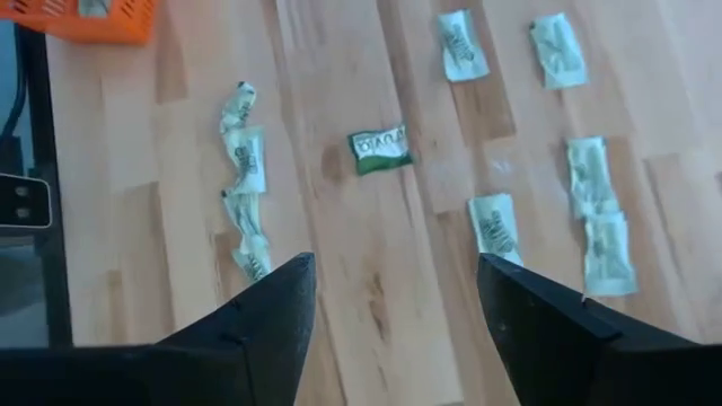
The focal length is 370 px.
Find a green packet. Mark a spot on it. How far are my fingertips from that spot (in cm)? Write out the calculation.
Where the fingertips would meet: pixel (401, 266), depth ≈ 10.9 cm
Green packet: pixel (379, 147), depth ≈ 29.8 cm
Ahead = object depth - fingertip depth = 29.8 - 10.9 = 18.9 cm
Right of the fingertips ≈ 0.0 cm
Down from the fingertips ≈ -6.5 cm
Distance = √(ahead² + right² + down²) = √(18.9² + 0.0² + (-6.5)²) = 20.0 cm
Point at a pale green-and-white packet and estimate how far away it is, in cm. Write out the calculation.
Position in the image: (560, 55)
Opposite edges: (538, 57), (578, 46)
Size in the image = √((578 - 538)² + (57 - 46)²) = 41 px
Physical size ≈ 3.3 cm
Distance = focal length · physical size / size in the image = 370 · 3.3 / 41 = 29.8 cm
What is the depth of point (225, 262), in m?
0.305
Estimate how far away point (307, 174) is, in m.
0.306
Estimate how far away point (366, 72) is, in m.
0.312
